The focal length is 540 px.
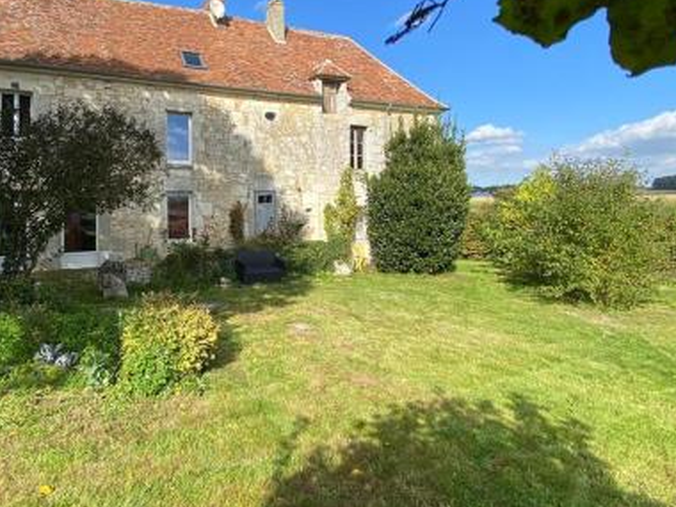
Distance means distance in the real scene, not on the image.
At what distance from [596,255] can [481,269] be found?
605 cm

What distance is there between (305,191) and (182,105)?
4.88 m

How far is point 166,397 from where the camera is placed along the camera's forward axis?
517 cm

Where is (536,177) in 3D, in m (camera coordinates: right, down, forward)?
(5.50, -2.24, 16.07)

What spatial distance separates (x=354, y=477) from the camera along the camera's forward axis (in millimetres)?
4047

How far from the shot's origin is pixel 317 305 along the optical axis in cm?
1018

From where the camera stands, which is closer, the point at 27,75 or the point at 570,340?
the point at 570,340

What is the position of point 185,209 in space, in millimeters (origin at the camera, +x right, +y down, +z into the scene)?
(-4547, -1332, 15553)

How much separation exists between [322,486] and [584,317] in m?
7.47

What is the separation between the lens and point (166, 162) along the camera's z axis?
15.0 metres

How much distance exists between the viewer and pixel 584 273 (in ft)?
35.7

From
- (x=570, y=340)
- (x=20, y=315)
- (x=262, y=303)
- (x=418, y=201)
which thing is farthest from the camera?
(x=418, y=201)

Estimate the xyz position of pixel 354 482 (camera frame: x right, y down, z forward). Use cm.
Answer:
(9, 157, 398)

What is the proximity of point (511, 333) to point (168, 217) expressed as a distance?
401 inches

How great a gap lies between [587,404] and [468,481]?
88.3 inches

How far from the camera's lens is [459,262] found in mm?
19221

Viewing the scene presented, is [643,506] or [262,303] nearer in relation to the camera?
[643,506]

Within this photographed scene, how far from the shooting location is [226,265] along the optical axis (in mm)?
13251

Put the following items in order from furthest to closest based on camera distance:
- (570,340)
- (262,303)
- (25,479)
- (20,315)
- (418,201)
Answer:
1. (418,201)
2. (262,303)
3. (570,340)
4. (20,315)
5. (25,479)

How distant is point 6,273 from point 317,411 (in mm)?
6662

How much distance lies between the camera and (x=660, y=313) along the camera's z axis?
10570 millimetres

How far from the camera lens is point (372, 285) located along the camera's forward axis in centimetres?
1325

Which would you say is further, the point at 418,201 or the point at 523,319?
the point at 418,201
